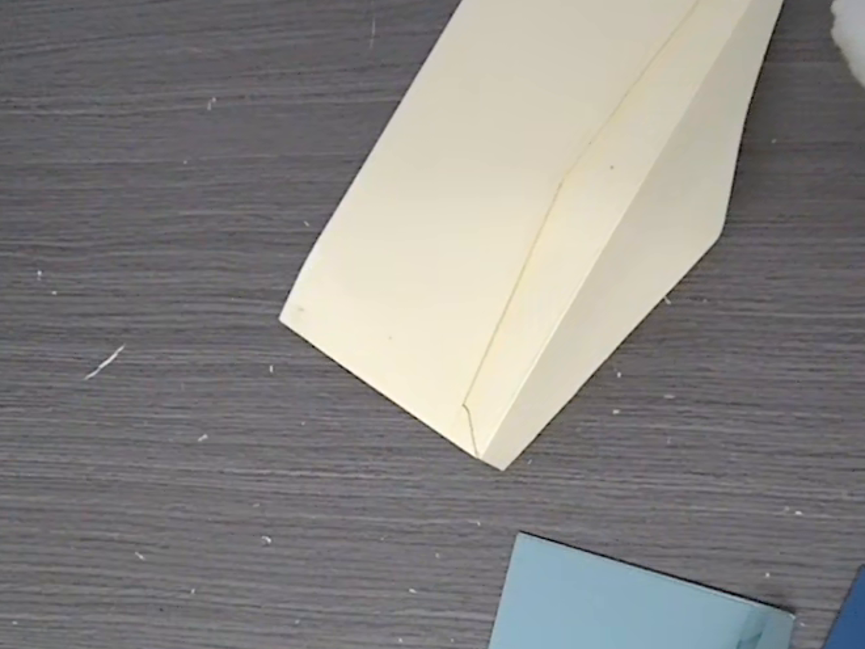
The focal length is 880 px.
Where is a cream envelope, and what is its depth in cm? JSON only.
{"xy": [535, 205], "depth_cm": 37.2}
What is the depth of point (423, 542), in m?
0.366
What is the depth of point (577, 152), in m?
0.370
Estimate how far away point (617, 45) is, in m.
0.372
